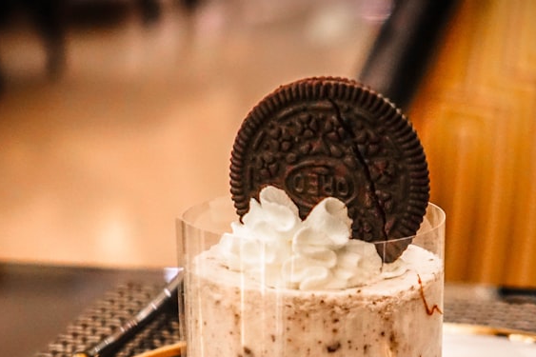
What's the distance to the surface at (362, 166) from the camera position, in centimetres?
about 36.5 centimetres

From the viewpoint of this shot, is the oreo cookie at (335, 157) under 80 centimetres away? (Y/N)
Y

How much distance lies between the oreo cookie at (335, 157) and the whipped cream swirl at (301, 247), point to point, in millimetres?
about 24 millimetres

